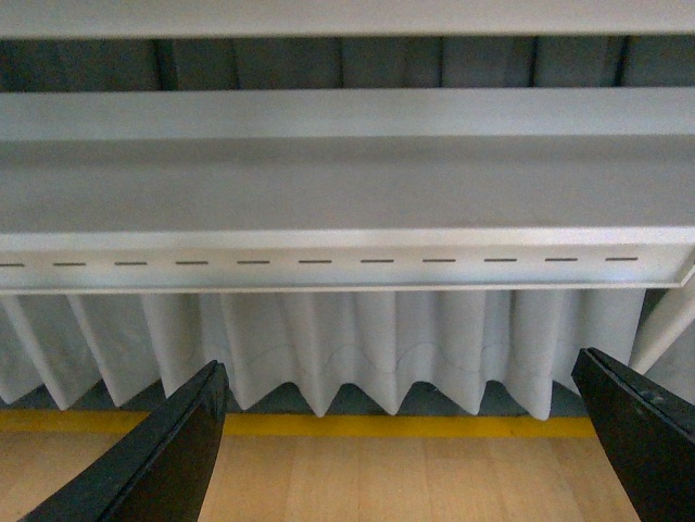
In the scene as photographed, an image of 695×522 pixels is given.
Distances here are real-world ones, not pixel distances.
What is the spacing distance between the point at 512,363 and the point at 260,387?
0.476 meters

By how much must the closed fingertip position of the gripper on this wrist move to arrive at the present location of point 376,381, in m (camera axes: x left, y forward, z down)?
(-0.044, 0.683, 0.185)

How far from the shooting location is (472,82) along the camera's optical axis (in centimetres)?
58.8

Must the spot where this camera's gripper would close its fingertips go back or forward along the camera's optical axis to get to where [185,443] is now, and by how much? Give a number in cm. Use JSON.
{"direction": "back", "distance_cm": 2.2}

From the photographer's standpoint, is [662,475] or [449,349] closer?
[662,475]

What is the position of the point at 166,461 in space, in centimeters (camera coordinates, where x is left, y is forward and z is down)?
(3.1, 7.3, 3.3)

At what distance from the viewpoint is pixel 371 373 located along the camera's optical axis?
2.575ft

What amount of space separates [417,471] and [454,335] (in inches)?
9.40

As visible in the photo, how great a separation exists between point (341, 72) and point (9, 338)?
76.5cm

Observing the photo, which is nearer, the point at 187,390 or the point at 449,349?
the point at 187,390

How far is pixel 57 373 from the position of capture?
2.634 ft

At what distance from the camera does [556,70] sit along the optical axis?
57.0 cm

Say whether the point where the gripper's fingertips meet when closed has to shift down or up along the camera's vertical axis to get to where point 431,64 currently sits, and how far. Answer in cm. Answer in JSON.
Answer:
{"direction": "up", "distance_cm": 29.9}

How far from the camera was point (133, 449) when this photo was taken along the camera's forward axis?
0.232 ft

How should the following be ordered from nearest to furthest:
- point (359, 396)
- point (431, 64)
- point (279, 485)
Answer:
point (431, 64)
point (279, 485)
point (359, 396)

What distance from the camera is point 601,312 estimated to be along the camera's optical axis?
2.298 feet

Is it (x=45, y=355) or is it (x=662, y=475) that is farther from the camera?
(x=45, y=355)

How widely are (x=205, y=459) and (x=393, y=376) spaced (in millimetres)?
716

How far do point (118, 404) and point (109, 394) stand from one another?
7.0 centimetres

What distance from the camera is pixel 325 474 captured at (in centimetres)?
72.8

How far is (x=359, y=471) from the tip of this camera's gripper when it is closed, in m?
0.713

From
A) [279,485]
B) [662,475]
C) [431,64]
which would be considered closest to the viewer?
[662,475]

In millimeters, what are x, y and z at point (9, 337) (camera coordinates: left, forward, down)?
(627, 793, 132)

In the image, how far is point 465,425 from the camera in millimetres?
803

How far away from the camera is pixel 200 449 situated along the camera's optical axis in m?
0.084

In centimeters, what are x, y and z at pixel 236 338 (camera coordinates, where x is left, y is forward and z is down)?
(19.7, 76.3, 12.8)

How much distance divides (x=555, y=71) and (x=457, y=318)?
1.285ft
